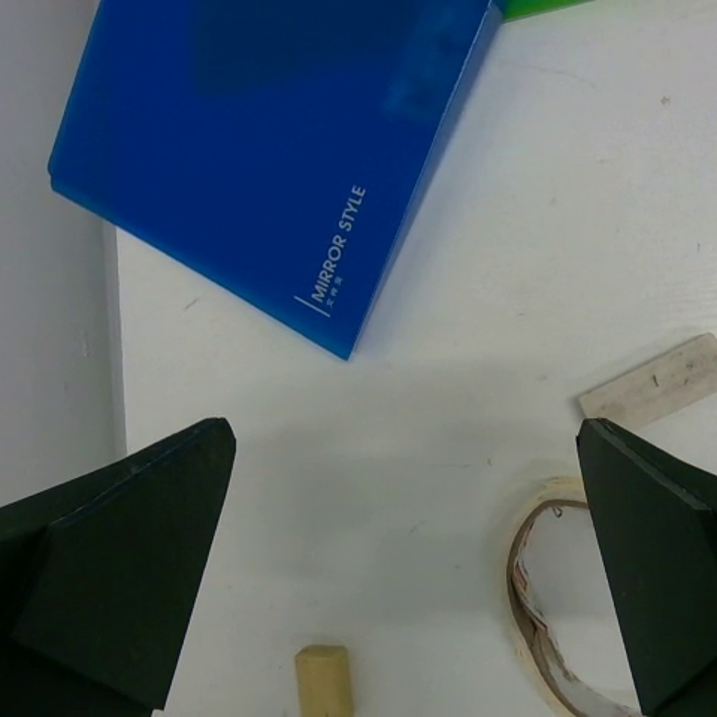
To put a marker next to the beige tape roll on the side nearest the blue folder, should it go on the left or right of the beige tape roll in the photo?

Left

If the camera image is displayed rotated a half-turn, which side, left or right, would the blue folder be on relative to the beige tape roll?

Right

